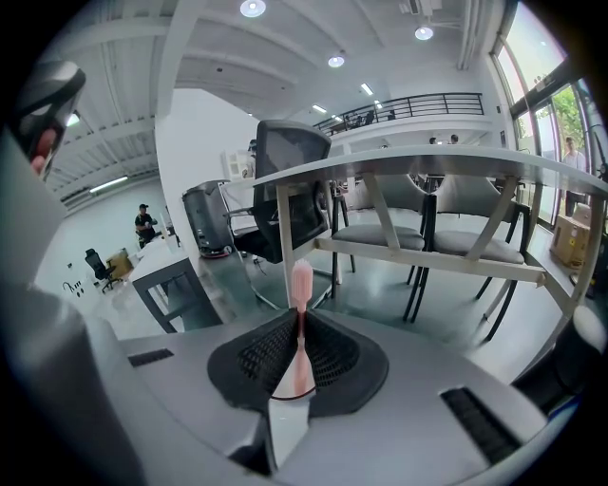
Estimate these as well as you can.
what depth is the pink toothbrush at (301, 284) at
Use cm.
That's 9.8 cm.
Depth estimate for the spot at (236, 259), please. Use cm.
About 169.2 cm from the camera.
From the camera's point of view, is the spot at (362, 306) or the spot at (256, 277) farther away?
The spot at (256, 277) is farther.
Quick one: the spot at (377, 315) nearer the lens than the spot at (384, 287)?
Yes
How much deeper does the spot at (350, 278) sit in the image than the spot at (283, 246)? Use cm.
47.1 cm.
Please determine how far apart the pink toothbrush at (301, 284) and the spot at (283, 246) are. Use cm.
Approximately 43.9 cm.
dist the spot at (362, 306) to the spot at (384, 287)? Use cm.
My estimate is 23.4 cm.
